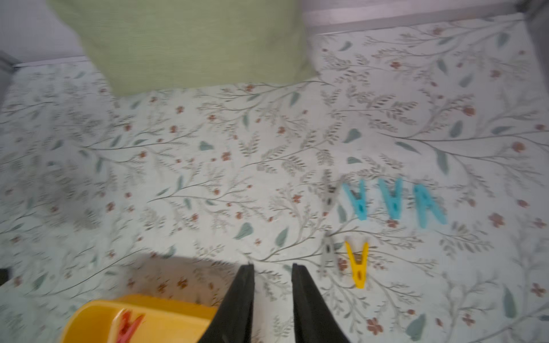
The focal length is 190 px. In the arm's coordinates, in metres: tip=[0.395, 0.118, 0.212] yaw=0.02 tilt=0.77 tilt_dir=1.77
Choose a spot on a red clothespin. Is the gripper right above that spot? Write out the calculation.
Red clothespin: pixel (126, 329)
Where the gripper would land: (295, 246)
Gap right in the image ≈ -0.260 m
Gap up in the image ≈ -0.118 m
Image right, in the arm's axes = (cos(yaw), sin(yaw)) = (cos(0.02), sin(0.02)) = (1.000, 0.020)
Image up, in the arm's axes = (-sin(yaw), cos(yaw)) = (-0.020, 1.000)
Move = gap right * image right + gap up * image up = -0.260 * (1.000, 0.020) + (-0.118) * (-0.020, 1.000) = (-0.258, -0.123) m
New position = tip + move = (0.395, 0.118) + (-0.258, -0.123) = (0.137, -0.005) m
Length of the move = sqrt((-0.258)^2 + (-0.123)^2) = 0.286 m
Lined up (within 0.02 m)? 0.286 >= 0.02, so no
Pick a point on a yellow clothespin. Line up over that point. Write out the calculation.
Yellow clothespin: pixel (359, 268)
Where the gripper would land: (295, 246)
Gap right in the image ≈ 0.085 m
Gap up in the image ≈ -0.024 m
Image right, in the arm's axes = (cos(yaw), sin(yaw)) = (cos(0.02), sin(0.02)) = (1.000, 0.020)
Image up, in the arm's axes = (-sin(yaw), cos(yaw)) = (-0.020, 1.000)
Move = gap right * image right + gap up * image up = 0.085 * (1.000, 0.020) + (-0.024) * (-0.020, 1.000) = (0.085, -0.022) m
New position = tip + move = (0.395, 0.118) + (0.085, -0.022) = (0.480, 0.096) m
Length of the move = sqrt(0.085^2 + (-0.022)^2) = 0.088 m
Lined up before moving (within 0.02 m)? 0.088 >= 0.02, so no
